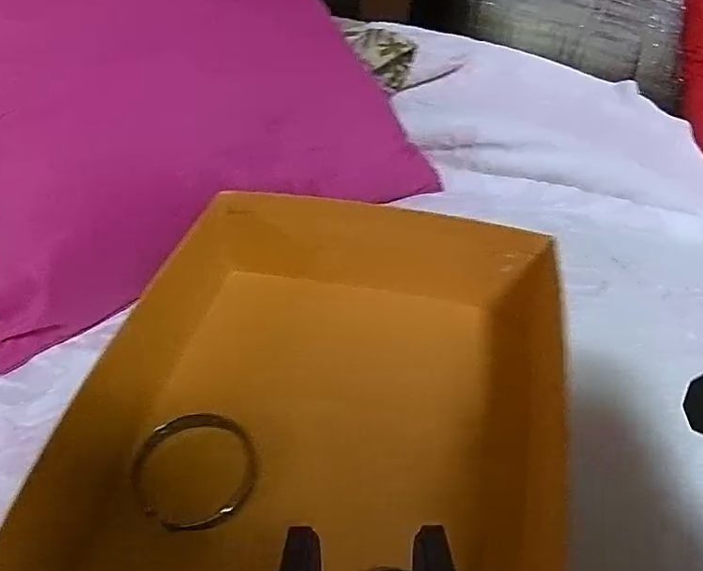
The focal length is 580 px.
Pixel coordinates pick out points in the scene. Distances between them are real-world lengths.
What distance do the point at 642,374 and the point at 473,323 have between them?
116 mm

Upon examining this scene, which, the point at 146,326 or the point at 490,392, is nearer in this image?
the point at 146,326

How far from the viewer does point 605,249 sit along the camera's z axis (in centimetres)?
45.4

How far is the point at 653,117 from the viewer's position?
630 mm

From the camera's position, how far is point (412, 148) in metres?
0.517

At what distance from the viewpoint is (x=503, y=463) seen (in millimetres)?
261

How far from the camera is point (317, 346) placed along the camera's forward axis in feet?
1.059

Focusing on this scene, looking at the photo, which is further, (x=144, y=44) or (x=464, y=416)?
(x=144, y=44)

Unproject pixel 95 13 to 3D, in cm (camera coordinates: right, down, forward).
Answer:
(-16.8, -19.1, 33.1)

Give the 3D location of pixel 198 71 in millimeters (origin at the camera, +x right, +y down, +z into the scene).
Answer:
(-103, -150, 366)

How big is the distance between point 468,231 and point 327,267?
3.64 inches

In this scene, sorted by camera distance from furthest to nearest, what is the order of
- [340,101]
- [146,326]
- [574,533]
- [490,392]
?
[340,101], [490,392], [146,326], [574,533]

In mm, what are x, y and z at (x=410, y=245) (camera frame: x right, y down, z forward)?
(35, -24, 340)

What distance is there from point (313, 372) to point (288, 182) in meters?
0.154

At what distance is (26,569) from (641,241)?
51.8cm

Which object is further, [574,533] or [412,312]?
[412,312]

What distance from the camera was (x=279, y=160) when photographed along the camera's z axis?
0.395 m

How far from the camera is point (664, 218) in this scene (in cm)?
53.2

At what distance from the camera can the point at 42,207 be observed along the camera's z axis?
0.974 ft

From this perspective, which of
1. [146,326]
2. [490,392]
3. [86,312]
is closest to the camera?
[146,326]

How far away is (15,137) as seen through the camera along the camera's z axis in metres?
0.291

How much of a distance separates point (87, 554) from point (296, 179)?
0.281 metres

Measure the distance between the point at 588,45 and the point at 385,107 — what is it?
69.3cm
